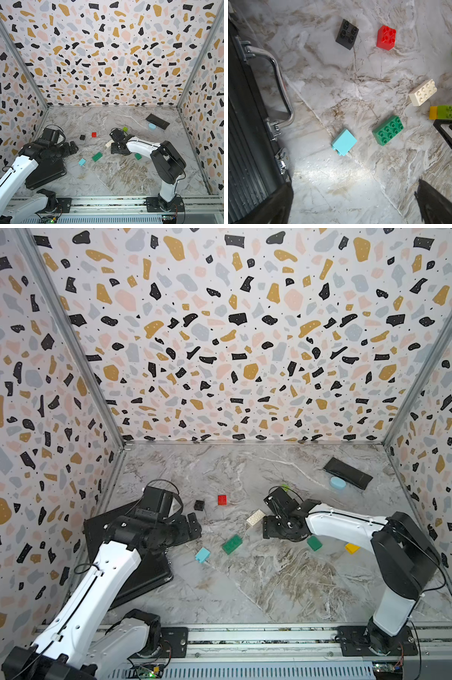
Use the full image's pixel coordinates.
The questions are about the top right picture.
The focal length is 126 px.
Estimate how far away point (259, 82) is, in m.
0.199
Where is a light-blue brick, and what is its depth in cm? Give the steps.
Position in the image: (344, 142)
Opposite edges: (336, 150), (351, 134)
Size in pixels = √((351 - 336)² + (150 - 134)²) = 22 px
Real size ≈ 3.9 cm
Depth = focal length · real size / size in pixels = 126 · 3.9 / 22 = 22.3 cm
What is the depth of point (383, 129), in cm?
26.1
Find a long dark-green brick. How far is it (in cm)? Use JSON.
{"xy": [388, 130], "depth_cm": 26.2}
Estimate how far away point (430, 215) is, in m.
0.080
